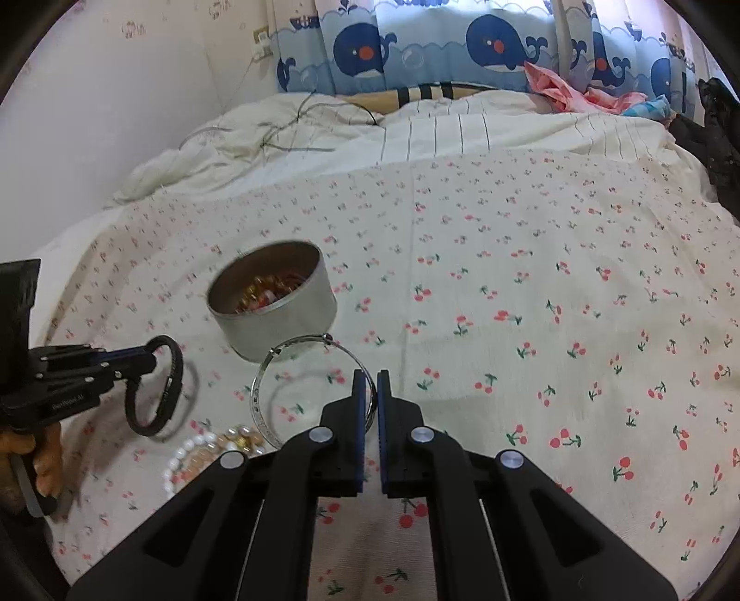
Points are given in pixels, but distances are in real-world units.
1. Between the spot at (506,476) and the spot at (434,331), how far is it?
They're about 12.3cm apart.
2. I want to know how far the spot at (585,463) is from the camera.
Somewhere near 9.9cm.
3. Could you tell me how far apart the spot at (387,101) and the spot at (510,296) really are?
88.9cm
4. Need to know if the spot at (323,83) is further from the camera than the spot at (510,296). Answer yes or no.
Yes
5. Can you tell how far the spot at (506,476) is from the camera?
Somewhere near 5.9cm.
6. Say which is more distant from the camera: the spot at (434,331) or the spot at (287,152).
The spot at (287,152) is further.
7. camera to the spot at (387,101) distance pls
Approximately 75.3cm.
